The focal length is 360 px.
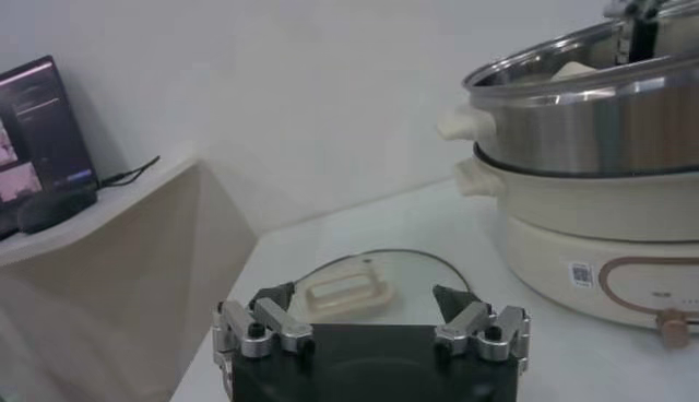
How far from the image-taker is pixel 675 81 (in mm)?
214

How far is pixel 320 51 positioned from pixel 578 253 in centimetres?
51.3

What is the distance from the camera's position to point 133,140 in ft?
2.370

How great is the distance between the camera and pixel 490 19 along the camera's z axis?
1.924ft

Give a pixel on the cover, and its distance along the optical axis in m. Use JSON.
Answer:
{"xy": [348, 291], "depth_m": 0.408}

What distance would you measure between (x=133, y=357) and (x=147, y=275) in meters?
0.285

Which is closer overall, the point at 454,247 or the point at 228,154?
the point at 454,247

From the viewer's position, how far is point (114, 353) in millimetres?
950

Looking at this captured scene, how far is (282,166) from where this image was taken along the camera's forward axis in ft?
2.362

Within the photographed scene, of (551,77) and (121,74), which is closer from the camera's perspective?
(551,77)

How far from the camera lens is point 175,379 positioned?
975 mm

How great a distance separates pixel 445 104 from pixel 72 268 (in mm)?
920

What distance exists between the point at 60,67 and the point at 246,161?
38.7cm

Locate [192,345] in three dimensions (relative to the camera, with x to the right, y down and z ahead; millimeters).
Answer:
(-409, 368, 920)

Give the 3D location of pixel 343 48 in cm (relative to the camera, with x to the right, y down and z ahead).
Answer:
(-1.4, -26.9, 62.5)

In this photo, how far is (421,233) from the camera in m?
0.562

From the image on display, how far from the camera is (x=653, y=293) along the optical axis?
277mm

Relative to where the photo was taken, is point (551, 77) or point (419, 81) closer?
point (551, 77)
